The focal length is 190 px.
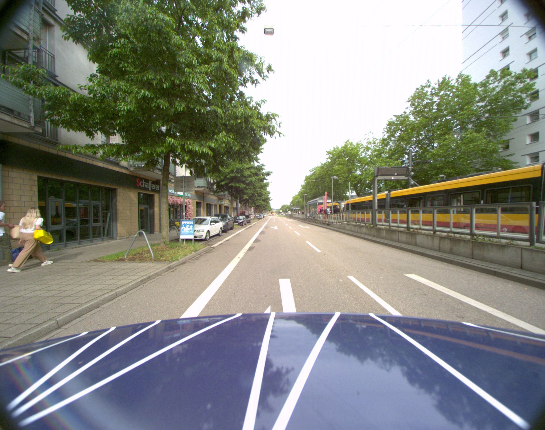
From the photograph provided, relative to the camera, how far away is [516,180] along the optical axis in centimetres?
881

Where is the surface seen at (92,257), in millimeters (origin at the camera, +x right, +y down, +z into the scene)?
(-6843, 1543, 7245)

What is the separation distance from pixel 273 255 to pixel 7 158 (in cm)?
961

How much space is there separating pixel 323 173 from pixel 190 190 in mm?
51253

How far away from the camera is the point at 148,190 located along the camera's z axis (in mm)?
13451

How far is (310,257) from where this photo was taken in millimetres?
7196

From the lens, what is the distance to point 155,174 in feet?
40.8

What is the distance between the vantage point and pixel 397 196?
17.3 metres

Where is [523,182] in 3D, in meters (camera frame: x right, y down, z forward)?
(11.24, -1.54, 8.62)

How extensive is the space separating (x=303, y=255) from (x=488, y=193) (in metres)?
10.7

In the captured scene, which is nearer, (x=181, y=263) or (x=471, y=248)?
(x=471, y=248)

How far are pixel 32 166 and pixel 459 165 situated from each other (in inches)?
1580

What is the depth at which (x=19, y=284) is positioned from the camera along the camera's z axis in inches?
181

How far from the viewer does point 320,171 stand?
54663mm

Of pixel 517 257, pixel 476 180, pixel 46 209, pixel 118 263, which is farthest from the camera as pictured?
pixel 476 180

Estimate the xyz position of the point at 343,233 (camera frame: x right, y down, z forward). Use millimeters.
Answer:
(4843, 1140, 13337)

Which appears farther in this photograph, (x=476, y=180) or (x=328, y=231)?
(x=328, y=231)

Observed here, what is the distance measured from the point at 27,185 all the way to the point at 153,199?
7353 mm

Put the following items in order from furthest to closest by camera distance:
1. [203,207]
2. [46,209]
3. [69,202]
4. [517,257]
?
[203,207] > [69,202] > [46,209] > [517,257]

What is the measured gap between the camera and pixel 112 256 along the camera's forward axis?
754 cm

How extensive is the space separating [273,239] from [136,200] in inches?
365

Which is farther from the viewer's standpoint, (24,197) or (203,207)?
(203,207)

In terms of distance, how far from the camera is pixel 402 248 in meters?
7.41
